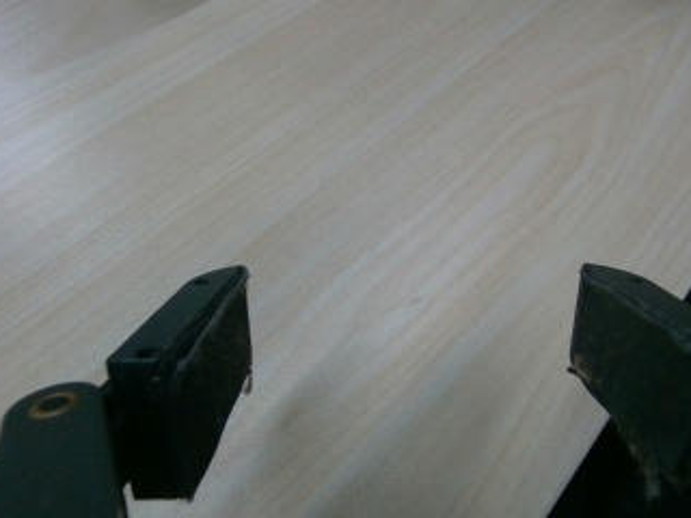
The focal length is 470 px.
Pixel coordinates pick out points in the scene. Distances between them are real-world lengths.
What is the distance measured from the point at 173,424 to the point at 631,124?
18.9 cm

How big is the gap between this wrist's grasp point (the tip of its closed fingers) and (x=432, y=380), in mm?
31

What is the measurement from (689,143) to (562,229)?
69mm

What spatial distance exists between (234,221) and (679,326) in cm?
12.9

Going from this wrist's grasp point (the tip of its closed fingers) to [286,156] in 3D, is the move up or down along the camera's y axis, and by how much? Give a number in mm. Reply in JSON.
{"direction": "up", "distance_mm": 45}

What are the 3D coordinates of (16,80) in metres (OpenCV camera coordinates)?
(-0.135, -0.073, 0.201)

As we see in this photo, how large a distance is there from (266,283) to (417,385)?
0.181 feet

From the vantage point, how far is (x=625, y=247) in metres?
0.147

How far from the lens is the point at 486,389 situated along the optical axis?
0.126 m

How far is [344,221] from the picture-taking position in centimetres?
15.8

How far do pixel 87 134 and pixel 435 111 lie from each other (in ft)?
0.438

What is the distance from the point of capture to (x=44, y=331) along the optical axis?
0.142m

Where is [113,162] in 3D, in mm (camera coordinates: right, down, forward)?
(-84, -35, 176)

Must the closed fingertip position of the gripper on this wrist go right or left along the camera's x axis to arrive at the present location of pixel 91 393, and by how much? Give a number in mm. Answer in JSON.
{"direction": "left", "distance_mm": 52}

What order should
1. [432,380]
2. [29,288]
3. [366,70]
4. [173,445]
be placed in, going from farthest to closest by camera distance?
[366,70] > [29,288] > [432,380] > [173,445]

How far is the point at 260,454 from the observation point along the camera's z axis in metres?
0.121

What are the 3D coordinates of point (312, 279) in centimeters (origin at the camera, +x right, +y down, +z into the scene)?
(-1.0, 0.6, 14.7)

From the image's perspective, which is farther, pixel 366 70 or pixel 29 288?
pixel 366 70

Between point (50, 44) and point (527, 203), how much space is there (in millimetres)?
214

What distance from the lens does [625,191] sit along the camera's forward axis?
0.158 metres

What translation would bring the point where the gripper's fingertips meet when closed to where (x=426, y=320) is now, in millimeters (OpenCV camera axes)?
(7, 11, 25)

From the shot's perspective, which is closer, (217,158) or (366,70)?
(217,158)

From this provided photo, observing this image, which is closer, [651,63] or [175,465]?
[175,465]

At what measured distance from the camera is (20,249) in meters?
0.158

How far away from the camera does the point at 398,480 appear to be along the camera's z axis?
116 mm

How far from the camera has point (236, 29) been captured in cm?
21.5

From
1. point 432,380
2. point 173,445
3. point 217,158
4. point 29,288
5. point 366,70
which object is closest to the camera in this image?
point 173,445
